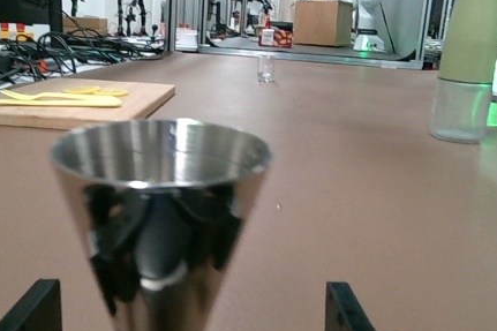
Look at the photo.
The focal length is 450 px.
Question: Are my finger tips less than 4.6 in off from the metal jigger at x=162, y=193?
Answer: yes

